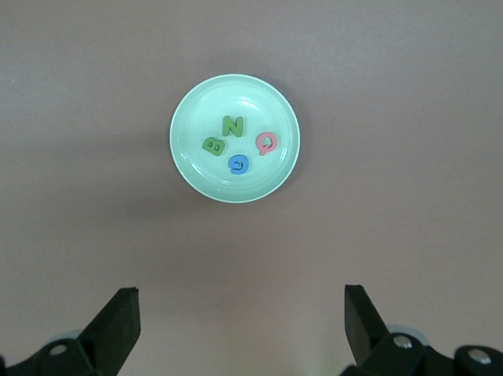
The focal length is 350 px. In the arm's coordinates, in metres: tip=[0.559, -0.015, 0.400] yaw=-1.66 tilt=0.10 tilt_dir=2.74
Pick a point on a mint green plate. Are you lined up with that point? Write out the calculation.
Mint green plate: at (209, 164)
Where the gripper would land: (262, 151)
Error right in the picture ≈ -0.084 m
Error up in the picture ≈ -0.022 m
Picture right, in the arm's axes = (cos(yaw), sin(yaw)) = (cos(-1.66), sin(-1.66)) = (-0.089, -0.996)
Picture up, in the arm's axes = (-sin(yaw), cos(yaw)) = (0.996, -0.089)
Move = error right × picture right + error up × picture up = -0.084 × (-0.089, -0.996) + (-0.022) × (0.996, -0.089) = (-0.014, 0.086) m
Target = tip + move = (0.559, -0.015) + (-0.014, 0.086) = (0.545, 0.071) m
Distance to move = √((-0.014)² + 0.086²) = 0.087 m
Lined up (within 0.02 m)? 0.087 ≥ 0.02, so no
